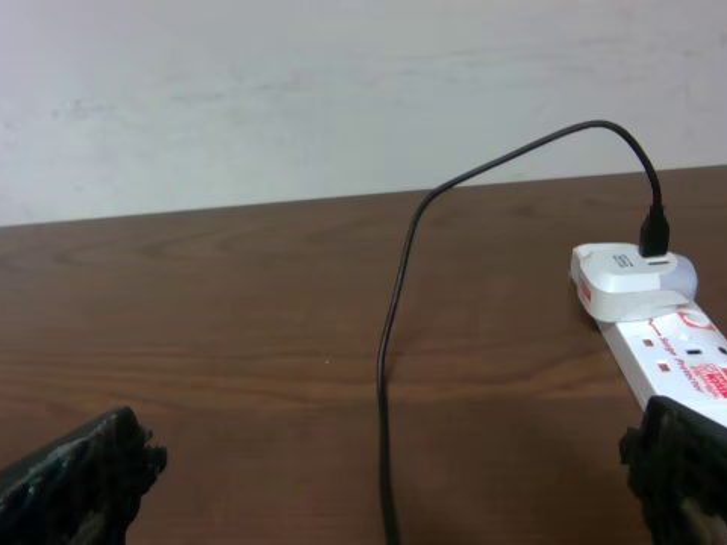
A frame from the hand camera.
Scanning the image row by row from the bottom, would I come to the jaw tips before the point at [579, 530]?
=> No.
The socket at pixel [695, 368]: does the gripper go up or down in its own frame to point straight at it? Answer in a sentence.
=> In the gripper's frame, pointing straight at the socket at pixel [695, 368] requires the gripper to move down.
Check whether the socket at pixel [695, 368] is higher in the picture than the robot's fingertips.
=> Yes.
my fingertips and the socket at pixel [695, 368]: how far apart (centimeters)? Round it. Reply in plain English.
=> Straight-line range from the fingertips to the socket at pixel [695, 368]: 26 cm.
